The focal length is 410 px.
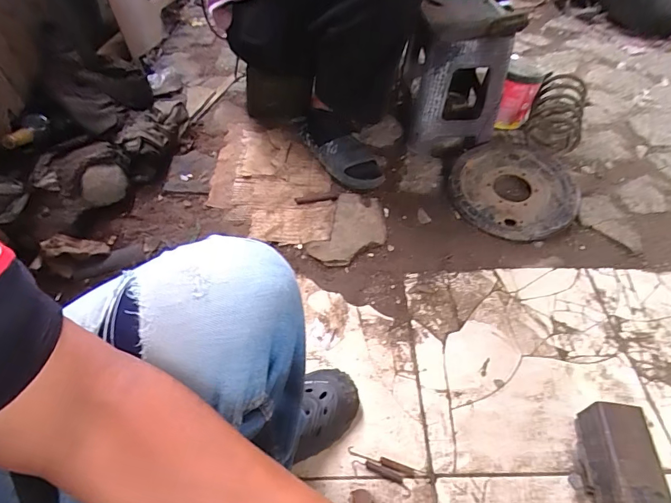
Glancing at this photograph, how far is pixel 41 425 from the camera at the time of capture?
0.750 ft

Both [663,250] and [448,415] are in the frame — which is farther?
[663,250]

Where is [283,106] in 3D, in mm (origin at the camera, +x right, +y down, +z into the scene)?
(-134, -371, 1052)

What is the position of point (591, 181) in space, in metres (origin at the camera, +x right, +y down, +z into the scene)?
(0.644, -0.178, 1.037)

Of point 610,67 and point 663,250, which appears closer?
point 663,250

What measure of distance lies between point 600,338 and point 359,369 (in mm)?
471

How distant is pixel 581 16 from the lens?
5.113 ft

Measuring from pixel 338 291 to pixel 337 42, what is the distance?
0.481m

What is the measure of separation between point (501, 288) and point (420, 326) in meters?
0.200

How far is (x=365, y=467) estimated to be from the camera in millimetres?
645

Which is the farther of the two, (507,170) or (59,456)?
(507,170)

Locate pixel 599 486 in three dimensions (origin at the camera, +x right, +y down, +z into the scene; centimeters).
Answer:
(33.6, 30.0, 52.3)

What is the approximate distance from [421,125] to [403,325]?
0.530 metres

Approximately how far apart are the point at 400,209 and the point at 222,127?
536mm

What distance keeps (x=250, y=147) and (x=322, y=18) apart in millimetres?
464

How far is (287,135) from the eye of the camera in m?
1.106

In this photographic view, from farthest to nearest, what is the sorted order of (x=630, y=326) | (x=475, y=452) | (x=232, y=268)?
(x=630, y=326) > (x=475, y=452) > (x=232, y=268)

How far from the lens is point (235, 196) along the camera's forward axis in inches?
38.87

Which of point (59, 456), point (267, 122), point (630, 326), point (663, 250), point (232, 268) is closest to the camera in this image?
point (59, 456)

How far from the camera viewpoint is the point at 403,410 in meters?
0.705

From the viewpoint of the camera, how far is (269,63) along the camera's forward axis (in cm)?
92.9

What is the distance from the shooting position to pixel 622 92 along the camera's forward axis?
4.214 feet

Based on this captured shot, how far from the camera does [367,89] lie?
933 mm
